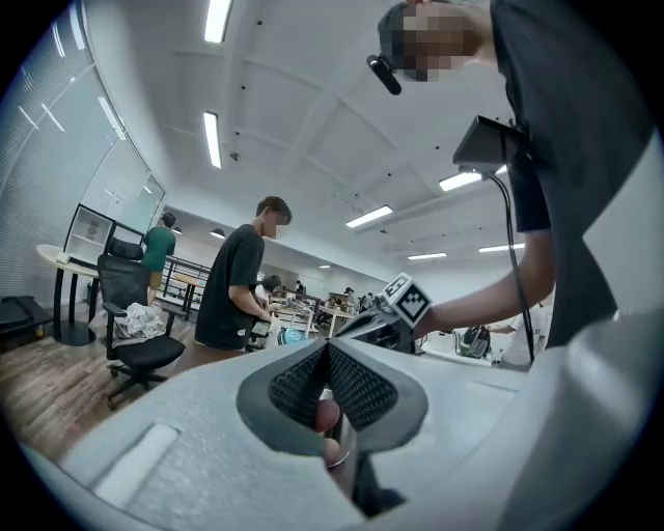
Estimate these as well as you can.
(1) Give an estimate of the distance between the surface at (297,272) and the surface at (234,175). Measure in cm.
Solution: 378.5 centimeters
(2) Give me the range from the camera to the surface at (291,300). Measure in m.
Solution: 3.076 meters
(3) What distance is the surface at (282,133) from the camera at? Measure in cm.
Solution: 245.6 centimeters
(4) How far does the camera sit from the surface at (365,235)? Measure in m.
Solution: 5.558 meters
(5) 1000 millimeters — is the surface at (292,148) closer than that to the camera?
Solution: no
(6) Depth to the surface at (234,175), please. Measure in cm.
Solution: 350.1 centimeters
